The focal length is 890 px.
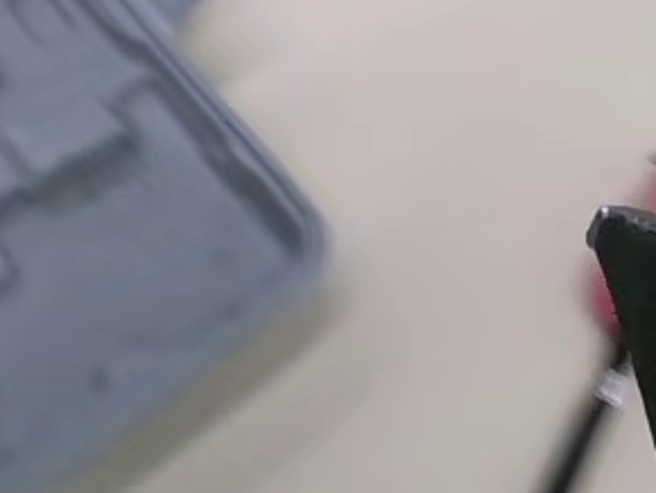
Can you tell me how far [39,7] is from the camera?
0.848 ft

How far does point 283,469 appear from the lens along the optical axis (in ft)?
0.745

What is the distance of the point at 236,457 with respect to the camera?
0.742 ft

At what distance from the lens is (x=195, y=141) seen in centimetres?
25.0

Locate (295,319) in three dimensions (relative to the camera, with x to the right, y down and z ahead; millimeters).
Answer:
(-10, 20, 242)

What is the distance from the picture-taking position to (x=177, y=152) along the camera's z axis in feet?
0.819

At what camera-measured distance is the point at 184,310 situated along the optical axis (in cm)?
23.2

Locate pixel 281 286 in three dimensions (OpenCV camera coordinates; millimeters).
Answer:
(-12, 10, 228)

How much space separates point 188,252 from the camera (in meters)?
0.239

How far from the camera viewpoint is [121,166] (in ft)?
0.800

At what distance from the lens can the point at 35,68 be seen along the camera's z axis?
0.816ft

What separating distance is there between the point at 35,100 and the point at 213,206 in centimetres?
5.9

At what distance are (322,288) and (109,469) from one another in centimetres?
7.3

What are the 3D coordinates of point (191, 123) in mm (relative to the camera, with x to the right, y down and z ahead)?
(-39, -35, 249)
